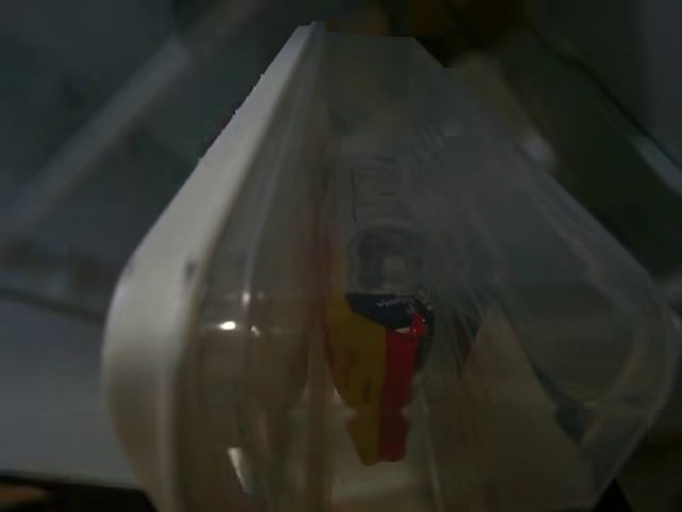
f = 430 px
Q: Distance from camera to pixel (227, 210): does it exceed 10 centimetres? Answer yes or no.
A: no
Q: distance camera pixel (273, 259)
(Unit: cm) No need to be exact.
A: Its depth is about 7 centimetres.
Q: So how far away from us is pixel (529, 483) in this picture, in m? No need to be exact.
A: Pixel (529, 483) sits about 0.11 metres away.
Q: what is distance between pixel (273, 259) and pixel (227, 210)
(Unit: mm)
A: 16 millimetres
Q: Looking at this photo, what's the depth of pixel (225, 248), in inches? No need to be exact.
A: Approximately 2 inches.
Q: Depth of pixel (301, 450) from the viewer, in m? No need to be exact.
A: Its depth is about 0.08 metres.
